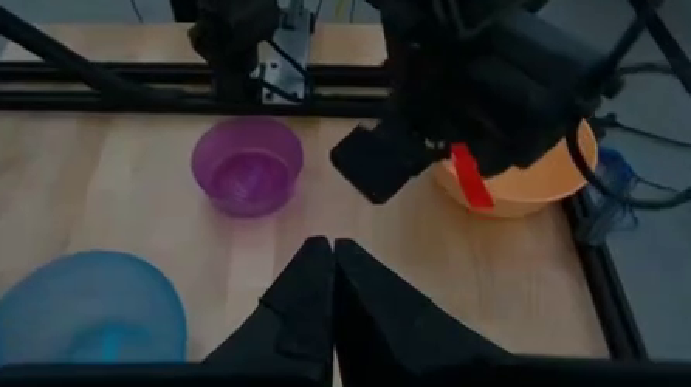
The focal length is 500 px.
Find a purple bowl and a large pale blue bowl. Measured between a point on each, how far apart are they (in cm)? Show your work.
Purple bowl: pixel (247, 163), depth ~ 58.0 cm
Large pale blue bowl: pixel (92, 311), depth ~ 46.4 cm
Gap in the image plane ~ 19.7 cm
Depth gap = 58.0 - 46.4 = 11.6 cm
Distance = sqrt(gap in the image plane**2 + depth gap**2) = sqrt(19.7**2 + 11.6**2) = 22.9 cm
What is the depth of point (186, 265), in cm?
50.5
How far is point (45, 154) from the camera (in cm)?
60.5
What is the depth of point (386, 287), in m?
0.08
